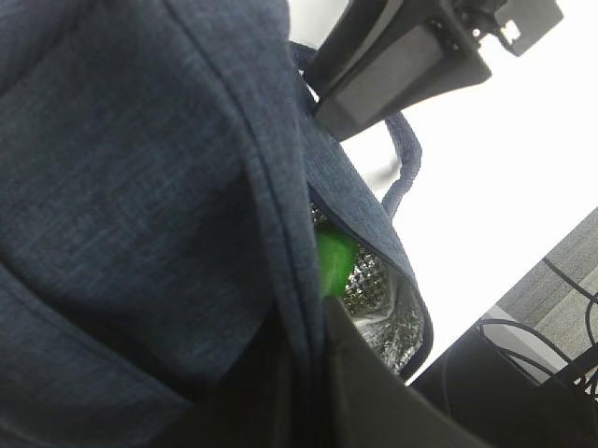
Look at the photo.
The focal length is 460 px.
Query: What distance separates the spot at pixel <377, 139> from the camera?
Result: 327 mm
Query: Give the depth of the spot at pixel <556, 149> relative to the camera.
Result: 379 mm
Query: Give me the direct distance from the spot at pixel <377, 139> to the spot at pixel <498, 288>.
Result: 161 mm
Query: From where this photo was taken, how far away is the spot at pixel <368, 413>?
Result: 70 mm
